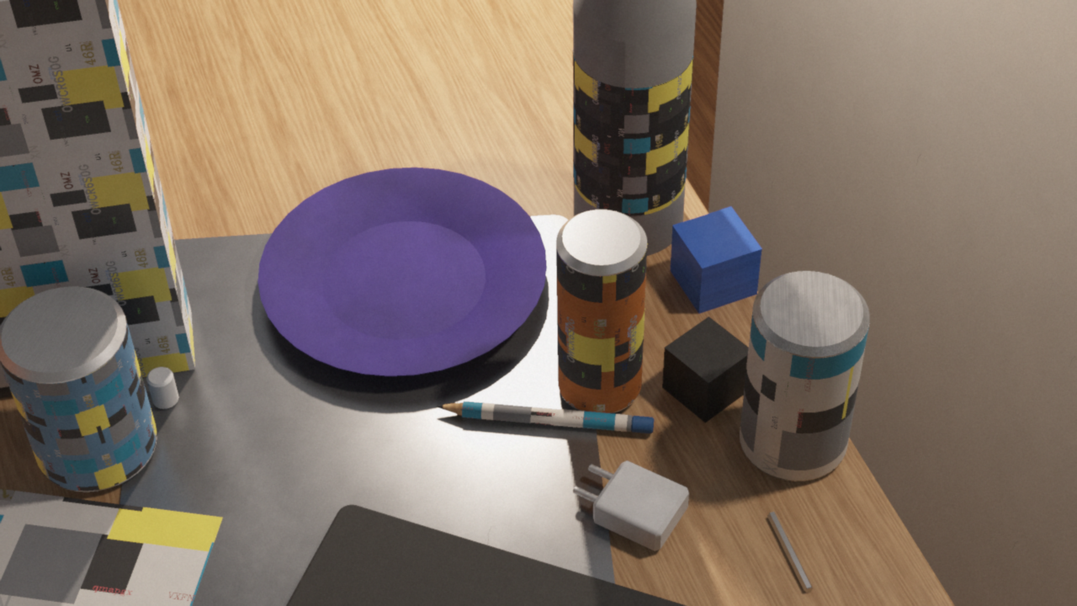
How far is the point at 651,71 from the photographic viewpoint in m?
1.09

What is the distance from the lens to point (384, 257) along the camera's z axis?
1201 millimetres

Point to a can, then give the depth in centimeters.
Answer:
(78,388), 100.5 centimeters

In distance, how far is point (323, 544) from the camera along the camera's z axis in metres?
1.03

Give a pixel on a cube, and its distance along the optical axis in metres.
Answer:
[705, 369], 1.086 metres

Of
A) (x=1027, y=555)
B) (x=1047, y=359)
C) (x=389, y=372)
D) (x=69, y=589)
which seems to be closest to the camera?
(x=69, y=589)

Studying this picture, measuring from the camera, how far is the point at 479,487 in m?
1.07

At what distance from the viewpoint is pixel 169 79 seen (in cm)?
134.0

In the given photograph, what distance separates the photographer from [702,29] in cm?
276.4

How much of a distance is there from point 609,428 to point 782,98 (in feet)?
2.23

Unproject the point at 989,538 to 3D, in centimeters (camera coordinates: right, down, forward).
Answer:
(38.6, 20.1, 152.1)

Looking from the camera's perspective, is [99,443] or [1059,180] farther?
[1059,180]

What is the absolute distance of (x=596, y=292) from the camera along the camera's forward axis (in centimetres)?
102.4

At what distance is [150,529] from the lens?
3.465 ft

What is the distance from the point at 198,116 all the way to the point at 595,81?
0.35m

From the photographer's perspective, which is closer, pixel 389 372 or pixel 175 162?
pixel 389 372

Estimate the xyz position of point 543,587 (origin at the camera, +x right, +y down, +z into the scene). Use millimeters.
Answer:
(3, 161, 1010)

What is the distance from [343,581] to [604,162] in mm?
321

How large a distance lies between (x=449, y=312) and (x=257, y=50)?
32.1cm
